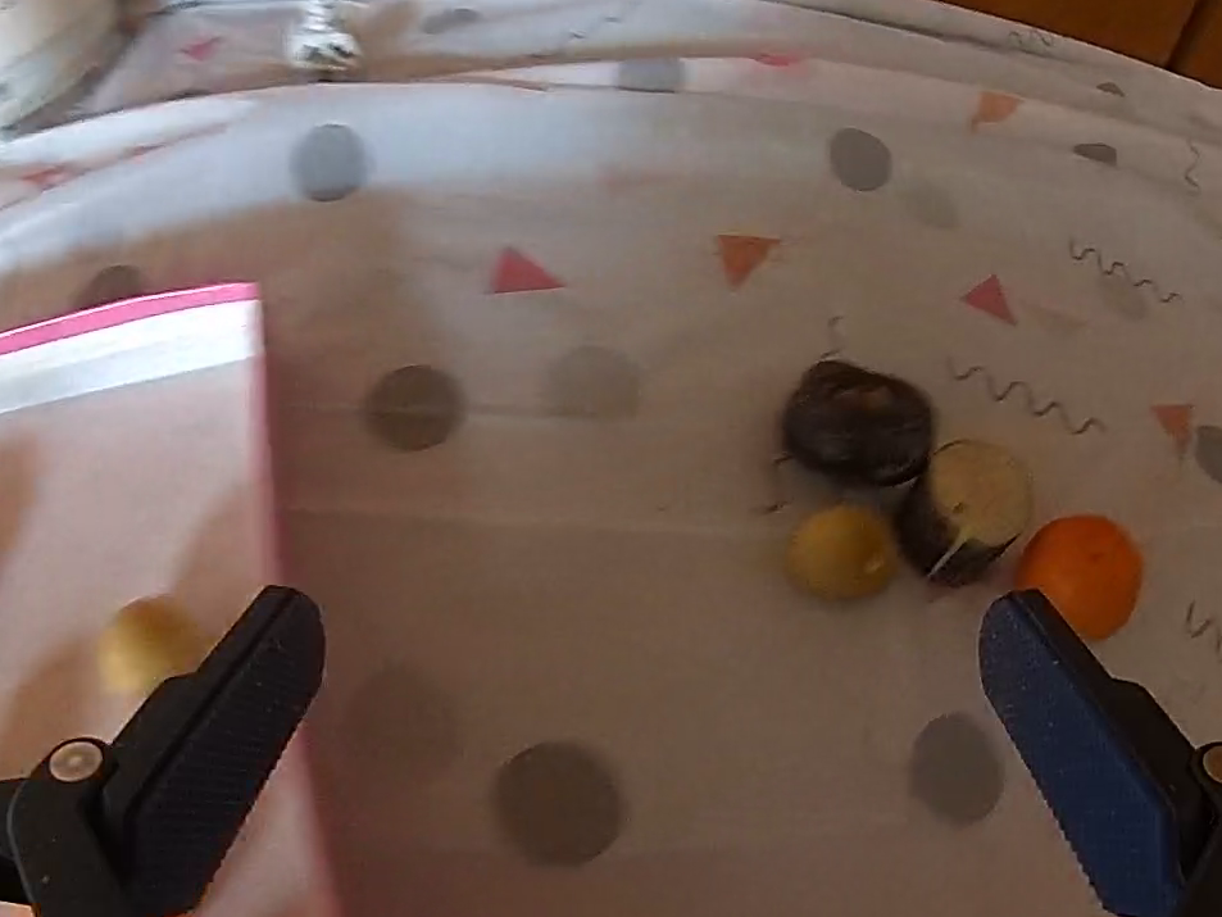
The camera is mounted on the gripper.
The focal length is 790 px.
- To set a sponge in the same half of the image as the white ceramic kettle, should the robot put it in the left or right half?
= left
- To get the small yellow fruit at (x=837, y=557) sliding toward the white ceramic kettle, which side of it do I hit, left or right, camera view?
= right
